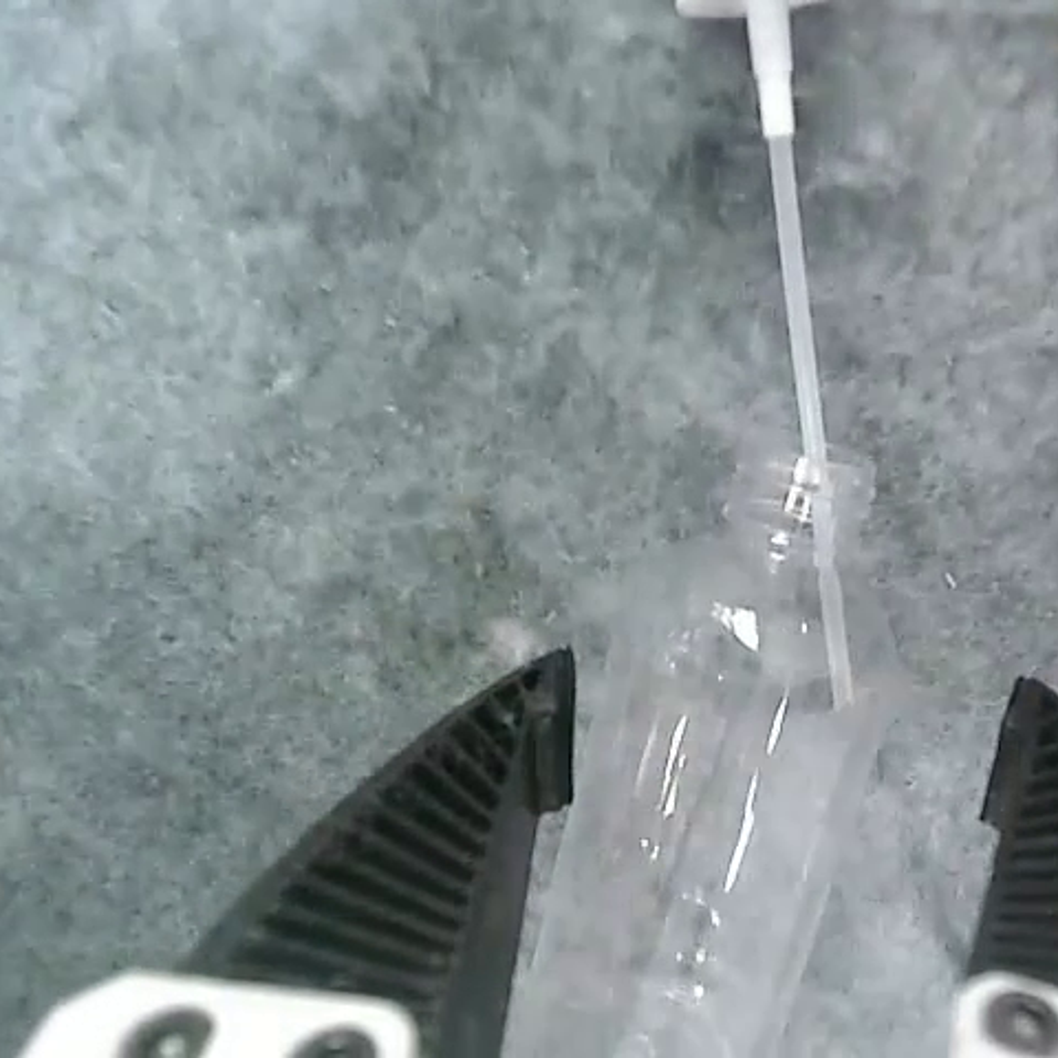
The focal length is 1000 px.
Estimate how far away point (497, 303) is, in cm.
15.6
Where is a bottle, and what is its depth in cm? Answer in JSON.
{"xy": [726, 759], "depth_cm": 17.9}
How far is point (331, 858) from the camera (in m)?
0.095
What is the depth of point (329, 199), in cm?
15.2
